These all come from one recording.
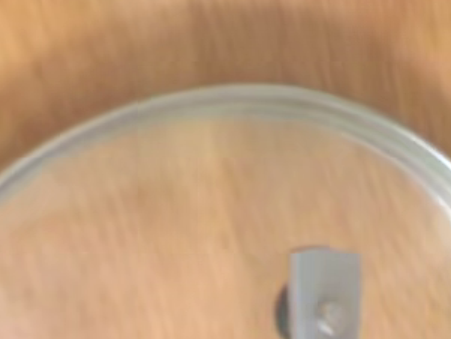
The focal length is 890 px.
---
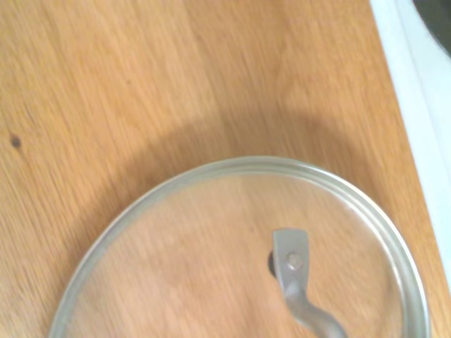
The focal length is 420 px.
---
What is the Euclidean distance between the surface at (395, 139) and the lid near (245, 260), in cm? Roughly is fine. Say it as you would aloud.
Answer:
ten centimetres
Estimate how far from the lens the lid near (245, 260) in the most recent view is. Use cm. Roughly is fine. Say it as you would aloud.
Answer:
eighteen centimetres
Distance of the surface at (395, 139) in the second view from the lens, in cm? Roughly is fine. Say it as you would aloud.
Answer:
twenty-two centimetres
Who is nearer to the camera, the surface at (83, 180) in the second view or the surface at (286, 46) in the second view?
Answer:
the surface at (83, 180) in the second view
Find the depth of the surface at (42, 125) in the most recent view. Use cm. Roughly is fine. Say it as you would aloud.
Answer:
fifteen centimetres
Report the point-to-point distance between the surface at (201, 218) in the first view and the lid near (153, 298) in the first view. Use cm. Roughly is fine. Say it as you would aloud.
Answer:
two centimetres
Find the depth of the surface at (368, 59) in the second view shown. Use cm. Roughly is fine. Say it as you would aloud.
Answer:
twenty-one centimetres
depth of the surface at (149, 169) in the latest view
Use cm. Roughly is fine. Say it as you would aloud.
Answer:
sixteen centimetres
